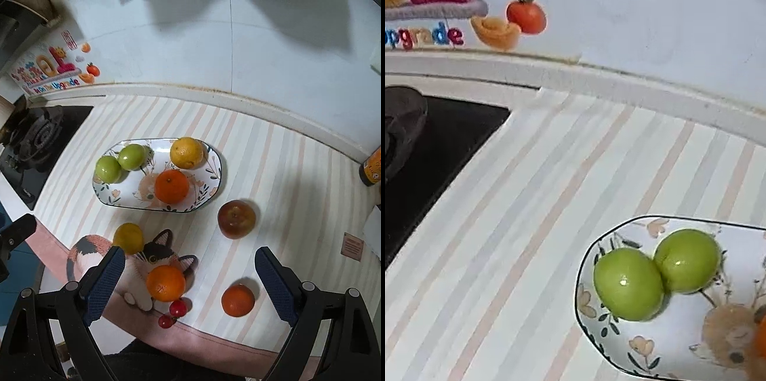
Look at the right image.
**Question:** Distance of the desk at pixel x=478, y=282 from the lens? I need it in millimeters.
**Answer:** Roughly 391 mm from the viewpoint.

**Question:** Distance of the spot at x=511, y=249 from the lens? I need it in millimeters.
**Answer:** Roughly 412 mm from the viewpoint.

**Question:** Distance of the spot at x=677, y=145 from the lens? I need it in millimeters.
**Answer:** Roughly 485 mm from the viewpoint.

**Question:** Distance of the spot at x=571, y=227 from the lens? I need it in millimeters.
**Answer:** Roughly 420 mm from the viewpoint.

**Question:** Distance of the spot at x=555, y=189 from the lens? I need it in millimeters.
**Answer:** Roughly 456 mm from the viewpoint.

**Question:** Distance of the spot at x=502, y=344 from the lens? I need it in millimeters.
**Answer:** Roughly 346 mm from the viewpoint.

